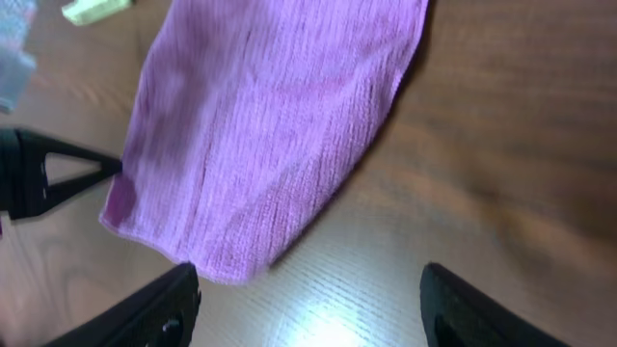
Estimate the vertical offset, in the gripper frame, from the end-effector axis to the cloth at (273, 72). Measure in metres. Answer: up by 0.040 metres
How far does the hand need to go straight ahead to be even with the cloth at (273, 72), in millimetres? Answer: 181 millimetres
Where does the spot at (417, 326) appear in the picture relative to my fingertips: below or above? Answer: below
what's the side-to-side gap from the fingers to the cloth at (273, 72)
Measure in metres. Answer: left by 0.026 metres
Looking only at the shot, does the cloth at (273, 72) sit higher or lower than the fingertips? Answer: higher
